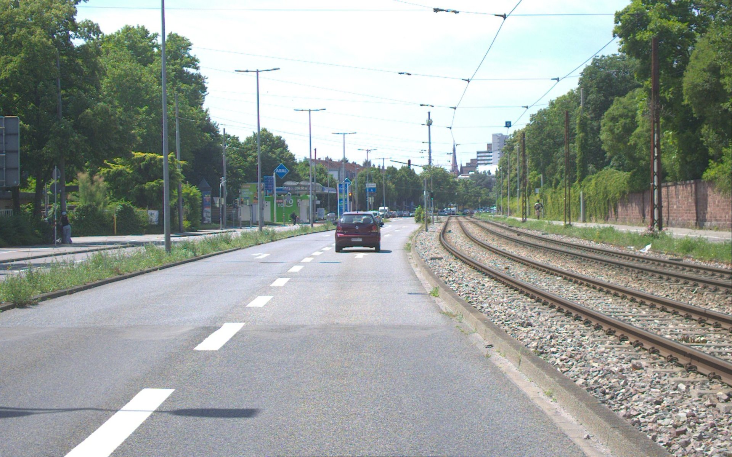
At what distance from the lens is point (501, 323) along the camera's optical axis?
16.9 m

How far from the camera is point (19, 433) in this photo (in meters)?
9.21

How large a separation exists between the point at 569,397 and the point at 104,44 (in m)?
67.7

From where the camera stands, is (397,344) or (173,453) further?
(397,344)

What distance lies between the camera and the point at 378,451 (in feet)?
27.6

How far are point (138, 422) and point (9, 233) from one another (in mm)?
55300

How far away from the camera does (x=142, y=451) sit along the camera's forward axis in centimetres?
834

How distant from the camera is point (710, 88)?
180 ft

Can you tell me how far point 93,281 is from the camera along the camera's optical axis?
25297mm

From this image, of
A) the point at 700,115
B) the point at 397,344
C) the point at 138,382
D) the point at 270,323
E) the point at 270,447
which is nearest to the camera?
the point at 270,447

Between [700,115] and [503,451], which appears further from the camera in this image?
[700,115]

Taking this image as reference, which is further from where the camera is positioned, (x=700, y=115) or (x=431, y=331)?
(x=700, y=115)

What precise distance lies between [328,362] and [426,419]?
369cm

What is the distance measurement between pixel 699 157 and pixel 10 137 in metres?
32.1

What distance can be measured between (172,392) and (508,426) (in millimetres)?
3262

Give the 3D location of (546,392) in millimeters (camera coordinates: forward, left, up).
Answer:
(10891, -1526, -1396)

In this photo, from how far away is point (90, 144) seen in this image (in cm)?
6961

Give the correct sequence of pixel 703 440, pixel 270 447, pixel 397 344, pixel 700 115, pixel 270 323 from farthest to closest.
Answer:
1. pixel 700 115
2. pixel 270 323
3. pixel 397 344
4. pixel 270 447
5. pixel 703 440

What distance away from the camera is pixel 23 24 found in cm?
7136

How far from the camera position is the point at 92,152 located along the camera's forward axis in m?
69.6

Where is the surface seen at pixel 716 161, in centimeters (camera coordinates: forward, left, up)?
(6338, -1715, 301)

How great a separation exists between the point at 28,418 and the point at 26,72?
61.9 m

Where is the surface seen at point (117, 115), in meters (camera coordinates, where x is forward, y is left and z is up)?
(70.13, 13.20, 5.76)
